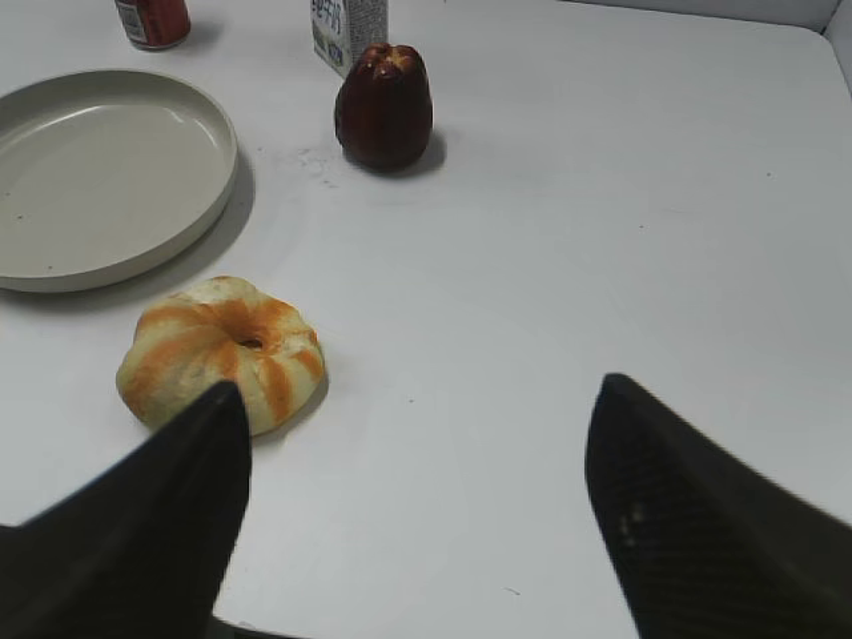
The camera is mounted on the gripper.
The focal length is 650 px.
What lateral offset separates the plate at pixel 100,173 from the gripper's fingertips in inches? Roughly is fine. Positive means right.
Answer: -9
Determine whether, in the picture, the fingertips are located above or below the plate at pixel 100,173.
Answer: below
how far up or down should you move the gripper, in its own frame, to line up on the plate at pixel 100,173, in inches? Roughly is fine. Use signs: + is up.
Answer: -2
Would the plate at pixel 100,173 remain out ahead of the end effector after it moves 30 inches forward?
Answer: nope
